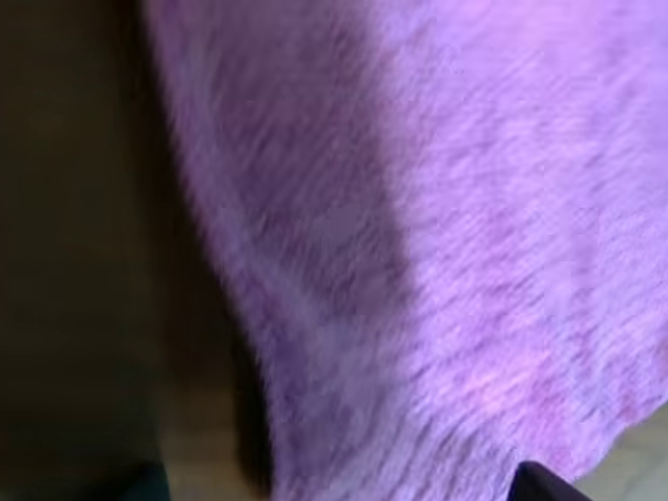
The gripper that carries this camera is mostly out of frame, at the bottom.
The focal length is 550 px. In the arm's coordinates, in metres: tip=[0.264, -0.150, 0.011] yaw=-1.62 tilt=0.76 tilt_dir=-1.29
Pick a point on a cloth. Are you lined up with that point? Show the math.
Cloth: at (469, 158)
Spot straight below the gripper: (267, 448)
Error right in the picture ≈ 0.061 m
Error up in the picture ≈ 0.057 m
Picture right, in the arm's axes = (cos(yaw), sin(yaw)) = (cos(-1.62), sin(-1.62)) = (-0.049, -0.999)
Picture up, in the arm's axes = (-sin(yaw), cos(yaw)) = (0.999, -0.049)
Move = error right × picture right + error up × picture up = 0.061 × (-0.049, -0.999) + 0.057 × (0.999, -0.049) = (0.054, -0.064) m
Target = tip + move = (0.264, -0.150) + (0.054, -0.064) = (0.318, -0.214) m
Distance to move = √(0.054² + (-0.064)²) = 0.084 m
Lined up (within 0.02 m)? 0.084 ≥ 0.02, so no
